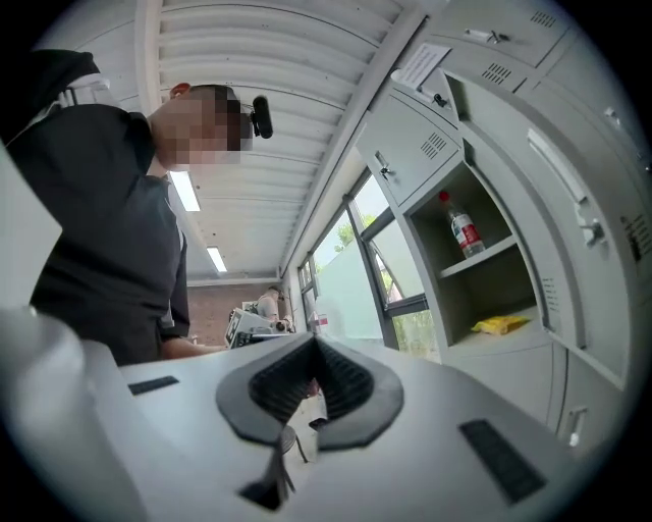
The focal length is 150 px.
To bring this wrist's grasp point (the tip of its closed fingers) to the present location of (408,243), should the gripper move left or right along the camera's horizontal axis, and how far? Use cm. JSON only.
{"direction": "right", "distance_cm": 27.9}

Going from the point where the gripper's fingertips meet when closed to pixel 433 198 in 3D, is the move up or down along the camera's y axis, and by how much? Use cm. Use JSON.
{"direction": "up", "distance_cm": 25.8}

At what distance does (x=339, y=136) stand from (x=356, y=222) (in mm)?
995

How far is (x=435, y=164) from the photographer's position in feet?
1.099

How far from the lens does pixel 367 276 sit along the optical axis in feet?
5.793

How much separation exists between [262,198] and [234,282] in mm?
2873

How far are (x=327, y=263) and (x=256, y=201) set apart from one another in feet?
5.143

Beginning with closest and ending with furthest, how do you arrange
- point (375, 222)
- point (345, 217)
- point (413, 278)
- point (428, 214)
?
point (428, 214) < point (413, 278) < point (375, 222) < point (345, 217)

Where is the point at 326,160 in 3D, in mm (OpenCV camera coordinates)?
(47, -1193, 1666)

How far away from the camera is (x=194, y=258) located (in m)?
2.778

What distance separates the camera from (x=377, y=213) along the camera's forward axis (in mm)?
1601

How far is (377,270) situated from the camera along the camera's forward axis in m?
1.581

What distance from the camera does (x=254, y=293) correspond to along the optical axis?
166.68 inches

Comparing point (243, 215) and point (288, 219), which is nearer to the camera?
point (243, 215)

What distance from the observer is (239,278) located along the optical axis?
4.014 m

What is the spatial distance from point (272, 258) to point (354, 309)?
2783 millimetres

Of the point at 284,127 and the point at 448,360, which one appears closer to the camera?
the point at 448,360

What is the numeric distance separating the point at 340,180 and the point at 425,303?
162.5 cm

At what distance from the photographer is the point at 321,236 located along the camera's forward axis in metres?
2.863

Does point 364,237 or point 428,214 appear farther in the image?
point 364,237

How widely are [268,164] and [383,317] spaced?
2.192 meters

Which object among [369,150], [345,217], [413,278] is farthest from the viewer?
[345,217]

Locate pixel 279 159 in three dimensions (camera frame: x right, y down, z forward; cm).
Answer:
(-52.9, -123.5, 166.7)

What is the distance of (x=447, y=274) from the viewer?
0.347m

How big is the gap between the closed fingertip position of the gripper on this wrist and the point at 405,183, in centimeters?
52.8

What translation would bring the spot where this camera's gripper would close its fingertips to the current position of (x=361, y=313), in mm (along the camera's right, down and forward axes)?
(494, 628, 1754)

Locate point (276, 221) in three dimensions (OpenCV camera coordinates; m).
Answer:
(-0.849, -0.702, 2.734)
